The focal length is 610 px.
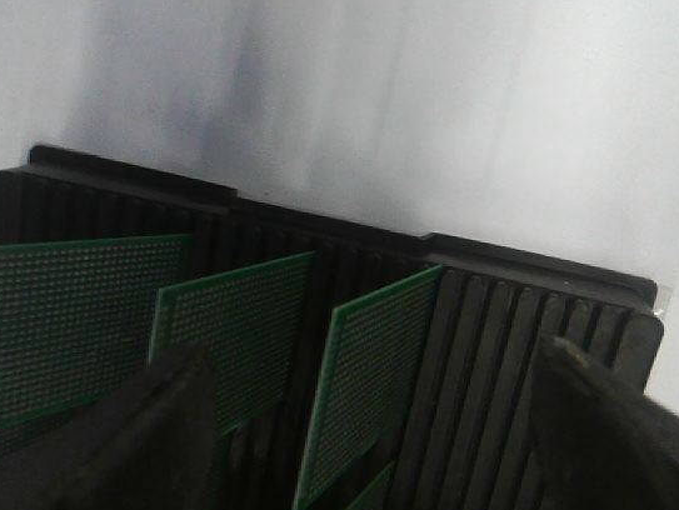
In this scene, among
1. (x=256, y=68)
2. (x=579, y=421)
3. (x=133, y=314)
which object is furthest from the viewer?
(x=256, y=68)

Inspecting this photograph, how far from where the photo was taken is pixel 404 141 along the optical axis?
253mm

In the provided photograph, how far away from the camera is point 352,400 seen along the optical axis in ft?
0.601

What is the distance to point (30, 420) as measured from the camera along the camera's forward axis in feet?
0.703

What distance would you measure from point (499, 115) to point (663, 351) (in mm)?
117

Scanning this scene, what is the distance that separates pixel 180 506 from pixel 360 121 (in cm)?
18.4

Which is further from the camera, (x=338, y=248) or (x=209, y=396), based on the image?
(x=338, y=248)

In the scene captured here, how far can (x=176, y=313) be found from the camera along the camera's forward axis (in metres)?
0.170

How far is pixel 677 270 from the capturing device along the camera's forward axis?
0.797 feet

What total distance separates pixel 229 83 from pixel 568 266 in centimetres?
16.1

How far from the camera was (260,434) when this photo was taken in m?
0.243

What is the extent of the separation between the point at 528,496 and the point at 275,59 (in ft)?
0.658

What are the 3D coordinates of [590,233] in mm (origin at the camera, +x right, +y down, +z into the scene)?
(102, -9, 246)

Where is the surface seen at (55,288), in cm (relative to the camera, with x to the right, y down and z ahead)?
(-8.7, 1.0, 19.4)

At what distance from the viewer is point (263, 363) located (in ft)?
0.718

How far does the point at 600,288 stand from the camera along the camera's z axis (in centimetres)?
23.2

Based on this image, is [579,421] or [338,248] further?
[338,248]

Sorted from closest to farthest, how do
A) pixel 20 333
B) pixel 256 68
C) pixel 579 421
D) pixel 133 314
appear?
pixel 579 421, pixel 20 333, pixel 133 314, pixel 256 68

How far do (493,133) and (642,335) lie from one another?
3.77 inches

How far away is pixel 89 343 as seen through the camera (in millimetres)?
208

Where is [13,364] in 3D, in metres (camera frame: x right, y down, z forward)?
(-0.098, 0.033, 0.191)

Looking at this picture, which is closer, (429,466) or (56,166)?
(429,466)

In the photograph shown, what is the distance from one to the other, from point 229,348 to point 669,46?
0.201m
